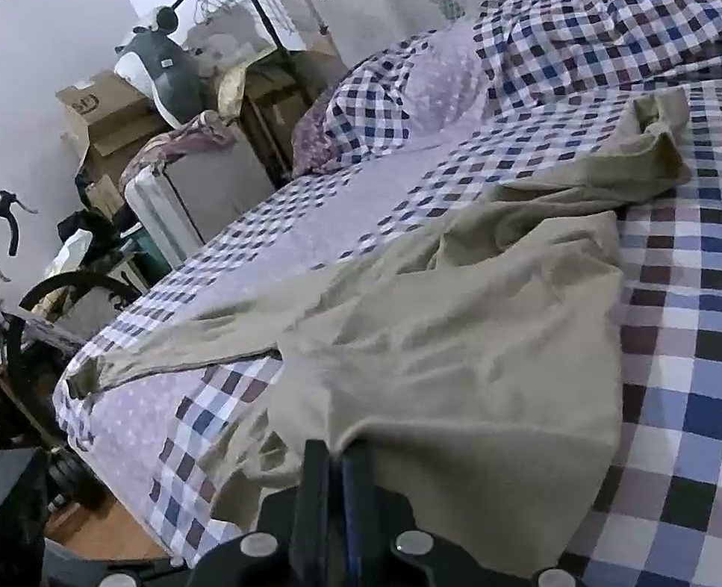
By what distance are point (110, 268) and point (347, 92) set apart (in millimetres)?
1183

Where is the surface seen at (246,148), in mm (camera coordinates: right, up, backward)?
(-403, 529, -1564)

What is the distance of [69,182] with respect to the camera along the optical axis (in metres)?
1.813

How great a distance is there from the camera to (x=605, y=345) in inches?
8.78

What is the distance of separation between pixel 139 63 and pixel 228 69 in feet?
1.261

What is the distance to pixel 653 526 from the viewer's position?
15.4 centimetres

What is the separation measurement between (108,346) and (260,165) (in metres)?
1.051

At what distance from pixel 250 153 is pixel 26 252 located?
1.142m

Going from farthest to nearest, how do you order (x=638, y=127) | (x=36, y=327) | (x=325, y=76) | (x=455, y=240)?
1. (x=325, y=76)
2. (x=36, y=327)
3. (x=638, y=127)
4. (x=455, y=240)

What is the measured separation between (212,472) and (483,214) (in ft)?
1.055

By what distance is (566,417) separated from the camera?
0.657 feet

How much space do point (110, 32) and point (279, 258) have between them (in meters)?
2.197

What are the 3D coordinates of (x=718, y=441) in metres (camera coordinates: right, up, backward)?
(0.177, -0.066, -0.166)

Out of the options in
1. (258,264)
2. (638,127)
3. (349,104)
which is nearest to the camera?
(638,127)

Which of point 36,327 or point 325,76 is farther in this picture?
point 325,76

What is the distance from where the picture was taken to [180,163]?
138.1cm

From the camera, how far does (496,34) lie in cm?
83.6

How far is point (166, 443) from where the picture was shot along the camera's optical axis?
44.0 cm

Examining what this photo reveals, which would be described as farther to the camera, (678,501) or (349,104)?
(349,104)

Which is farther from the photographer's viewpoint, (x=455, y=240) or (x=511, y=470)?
(x=455, y=240)

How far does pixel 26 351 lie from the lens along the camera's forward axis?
131.8 centimetres

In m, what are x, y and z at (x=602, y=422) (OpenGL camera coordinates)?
(0.114, -0.057, -0.188)

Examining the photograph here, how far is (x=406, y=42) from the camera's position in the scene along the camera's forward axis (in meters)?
1.243
